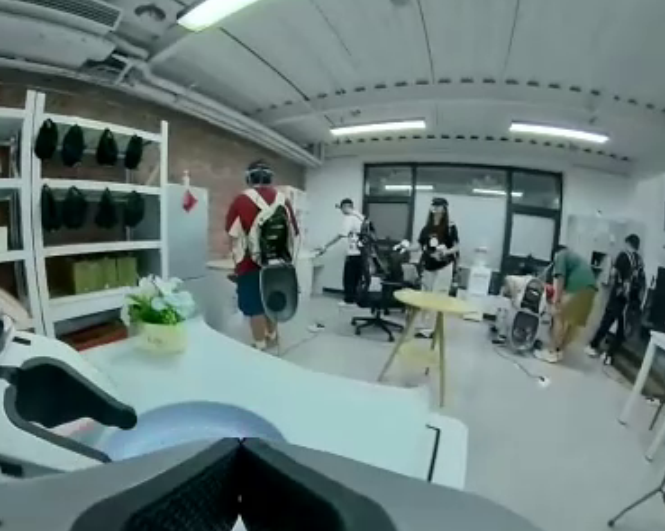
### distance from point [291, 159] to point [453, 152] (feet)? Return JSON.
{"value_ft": 9.3}

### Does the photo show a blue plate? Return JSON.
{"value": true}

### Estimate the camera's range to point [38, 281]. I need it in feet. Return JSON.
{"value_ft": 3.3}

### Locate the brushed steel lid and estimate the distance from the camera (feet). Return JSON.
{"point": null, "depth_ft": null}

